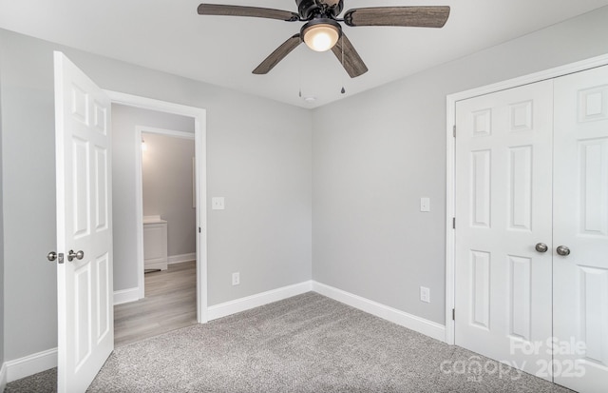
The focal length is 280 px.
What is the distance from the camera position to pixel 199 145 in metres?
2.82

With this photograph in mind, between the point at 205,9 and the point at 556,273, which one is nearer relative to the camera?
the point at 205,9

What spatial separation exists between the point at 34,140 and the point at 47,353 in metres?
1.55

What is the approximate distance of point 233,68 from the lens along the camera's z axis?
2.52 m

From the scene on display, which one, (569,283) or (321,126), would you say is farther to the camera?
(321,126)

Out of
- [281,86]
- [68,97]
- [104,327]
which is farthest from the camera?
[281,86]

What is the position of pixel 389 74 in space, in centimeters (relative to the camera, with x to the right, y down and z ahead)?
(79, -112, 262)

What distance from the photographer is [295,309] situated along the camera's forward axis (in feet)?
10.3

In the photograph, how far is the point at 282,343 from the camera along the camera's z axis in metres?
2.44

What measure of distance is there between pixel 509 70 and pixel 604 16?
51 centimetres

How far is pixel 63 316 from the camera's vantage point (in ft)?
5.20

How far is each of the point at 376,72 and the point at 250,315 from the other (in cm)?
271

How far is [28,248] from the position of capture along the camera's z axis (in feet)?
6.61

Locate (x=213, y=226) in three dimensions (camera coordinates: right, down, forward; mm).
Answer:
(-934, 313, 2924)

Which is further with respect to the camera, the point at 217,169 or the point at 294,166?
the point at 294,166

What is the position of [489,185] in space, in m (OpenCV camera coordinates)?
(1.43, -0.09, 2.19)

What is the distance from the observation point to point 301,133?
3678 mm

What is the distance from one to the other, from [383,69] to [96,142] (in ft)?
7.70

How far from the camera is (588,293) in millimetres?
1785

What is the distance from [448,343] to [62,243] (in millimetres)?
2875

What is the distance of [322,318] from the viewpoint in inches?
115

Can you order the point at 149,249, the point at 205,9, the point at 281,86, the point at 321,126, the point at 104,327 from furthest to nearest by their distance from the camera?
the point at 149,249 → the point at 321,126 → the point at 281,86 → the point at 104,327 → the point at 205,9

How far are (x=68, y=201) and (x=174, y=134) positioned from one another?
2.55 m
